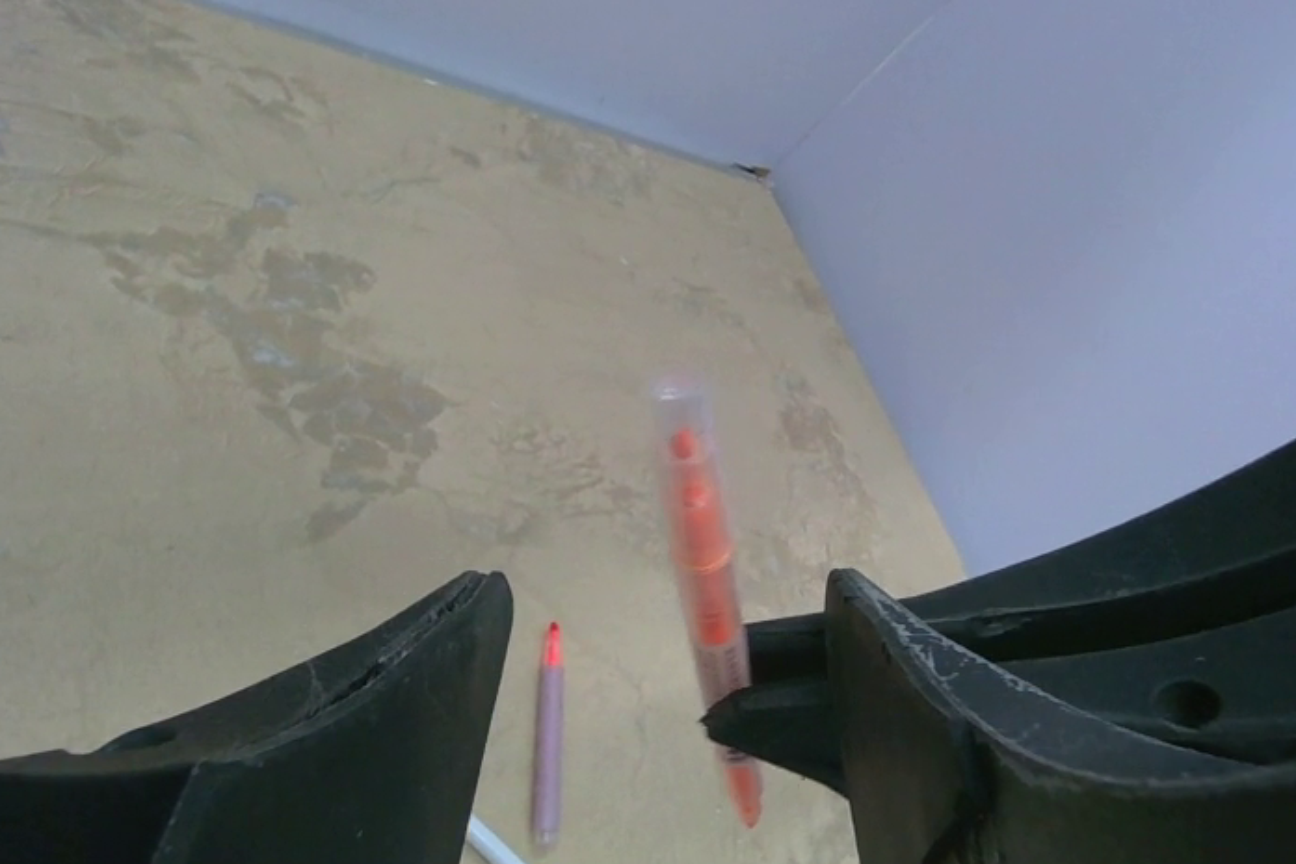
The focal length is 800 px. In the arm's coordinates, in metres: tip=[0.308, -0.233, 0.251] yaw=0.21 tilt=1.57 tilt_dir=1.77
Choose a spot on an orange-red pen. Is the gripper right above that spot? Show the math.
Orange-red pen: pixel (701, 560)
Going straight down, the gripper lands at: (266, 858)
Offset right in the picture ≈ -0.008 m (measured parallel to the ground, though from here the point appears right of the landing spot)
Offset up in the picture ≈ -0.010 m (measured parallel to the ground, though from here the point appears above the landing spot)
Picture right, in the arm's axes = (cos(yaw), sin(yaw)) = (cos(0.21), sin(0.21)) = (0.978, 0.208)
Picture up, in the arm's axes = (-sin(yaw), cos(yaw)) = (-0.208, 0.978)
Move = offset right × picture right + offset up × picture up = -0.008 × (0.978, 0.208) + (-0.010) × (-0.208, 0.978) = (-0.006, -0.011) m
New position = tip + move = (0.308, -0.233) + (-0.006, -0.011) = (0.302, -0.244) m
Distance to move = √((-0.006)² + (-0.011)²) = 0.013 m
Lined up (within 0.02 m)? 0.013 < 0.02, so yes
